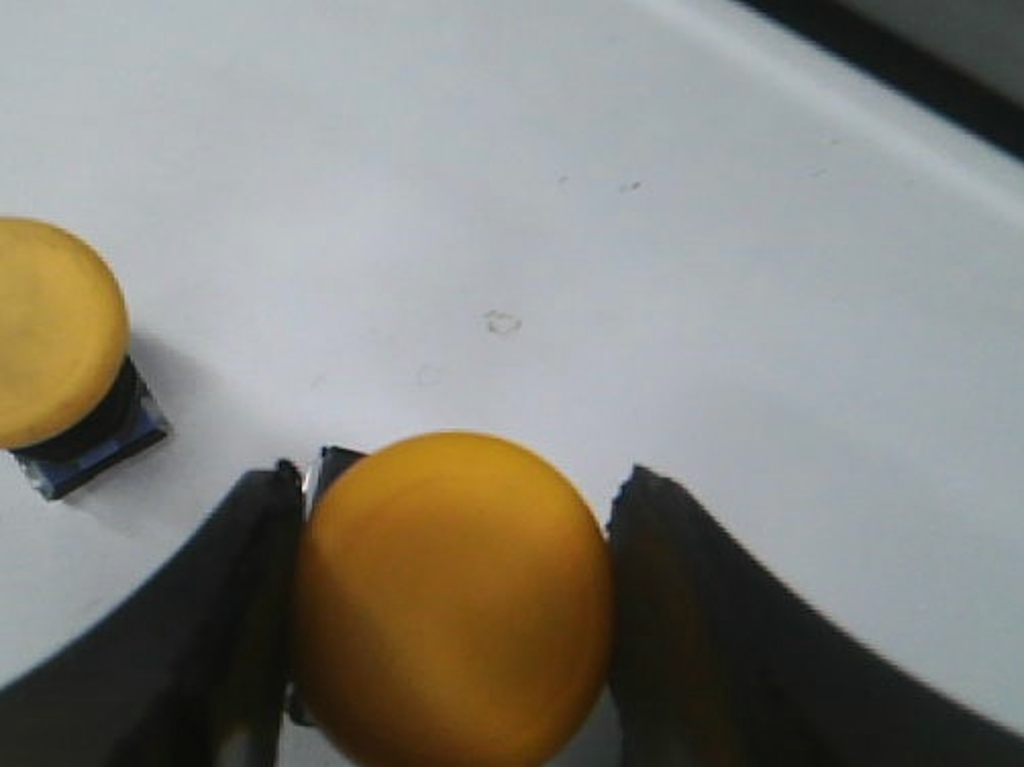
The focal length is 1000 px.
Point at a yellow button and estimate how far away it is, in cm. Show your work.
Pixel: (1, 319)
Endpoints: (2, 219), (2, 447)
Span in the image = 447 − 219 = 228 px
Actual span ≈ 3.7 cm
Distance = focal length × actual span / span in the image = 1000 × 3.7 / 228 = 16.2 cm
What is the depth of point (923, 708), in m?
0.075
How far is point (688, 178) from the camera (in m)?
0.275
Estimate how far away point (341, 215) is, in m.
0.254
